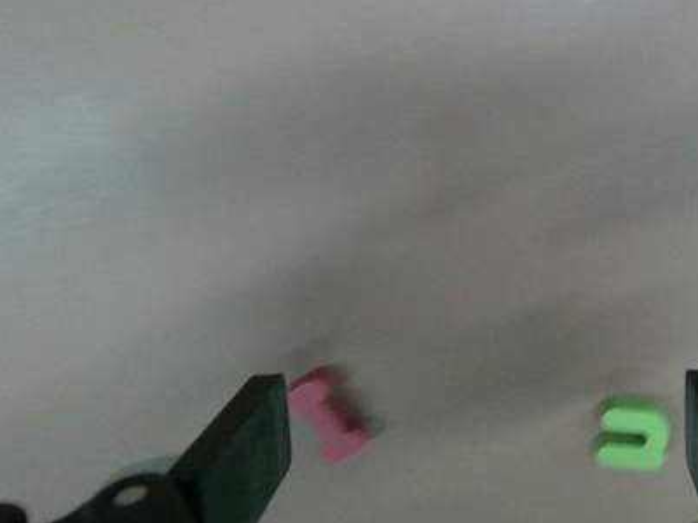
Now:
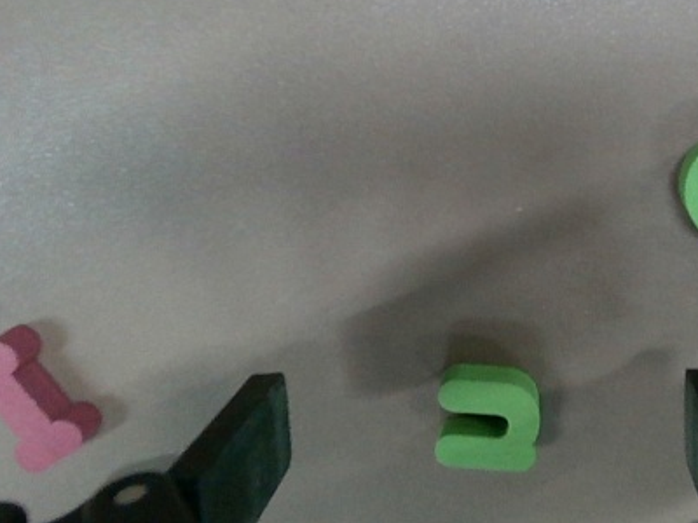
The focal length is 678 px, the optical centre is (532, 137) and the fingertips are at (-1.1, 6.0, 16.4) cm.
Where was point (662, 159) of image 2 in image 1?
out of view
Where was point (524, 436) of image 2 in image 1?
[657, 447]
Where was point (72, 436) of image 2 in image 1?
[354, 442]
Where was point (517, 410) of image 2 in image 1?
[654, 430]
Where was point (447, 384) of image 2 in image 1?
[608, 412]
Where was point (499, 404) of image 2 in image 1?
[643, 426]
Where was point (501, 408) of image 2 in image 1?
[644, 429]
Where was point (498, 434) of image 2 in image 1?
[640, 446]
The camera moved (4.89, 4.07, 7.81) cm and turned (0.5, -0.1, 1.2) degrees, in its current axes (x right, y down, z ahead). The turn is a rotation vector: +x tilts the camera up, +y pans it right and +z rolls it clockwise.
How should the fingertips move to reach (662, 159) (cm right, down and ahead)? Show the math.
In image 1: out of view, so can't triangulate
Estimated depth ≈ 15.3 cm
Right of the camera = (x - centre x) * depth / focal length = (662 - 532) * 15.3 / 678 = 2.9 cm
Down from the camera = (y - centre y) * depth / focal length = (159 - 137) * 15.3 / 678 = 0.5 cm
From the fingertips = (right, down, depth) - fingertips = (2.9, 0.5, 15.3) - (-1.1, 6.0, 16.4) = (4.0, -5.5, -1.1) cm
Between the fingers? no
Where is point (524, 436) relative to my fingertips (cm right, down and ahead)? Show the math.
In image 1: (657, 447)
Lens distortion: small
Corrected for the turn = (657, 447) rotated by (-0.5, 0.1, -1.2) degrees = (665, 452)
Shift in x = 665 - 524 = 141 px
Pixels from centre = 665 - 532 = 133 px
Depth = (focal length * move right - pixels from centre * move ahead) / shift = (678 * 4.89 - 133 * 7.81) / 141 = (3315.42 - 1038.73) / 141 = 2276.69 / 141 = 16.1 cm
Right of the camera = (x - centre x) * depth / focal length = (524 - 532) * 16.1 / 678 = -0.2 cm
Down from the camera = (y - centre y) * depth / focal length = (436 - 137) * 16.1 / 678 = 7.1 cm
From the fingertips = (right, down, depth) - fingertips = (-0.2, 7.1, 16.1) - (-1.1, 6.0, 16.4) = (0.9, 1.1, -0.3) cm
Between the fingers? maybe
